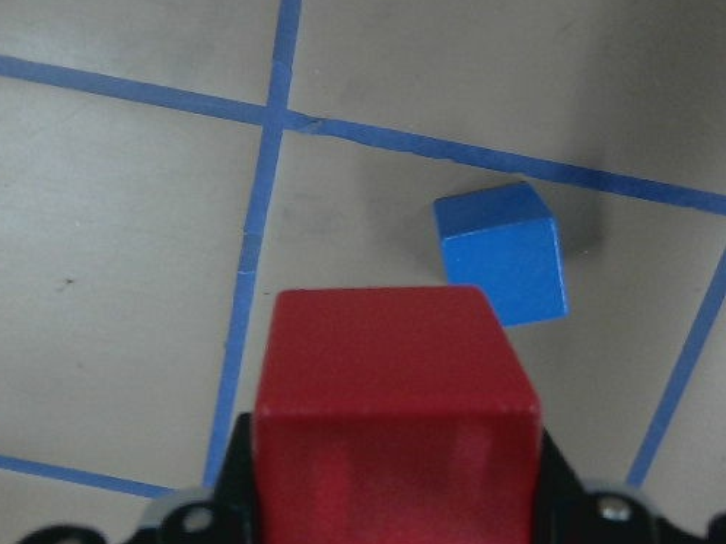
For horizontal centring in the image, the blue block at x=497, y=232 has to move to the left.
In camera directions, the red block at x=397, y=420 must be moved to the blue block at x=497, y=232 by 5.9 cm to the right, 2.5 cm up and 17.3 cm forward.
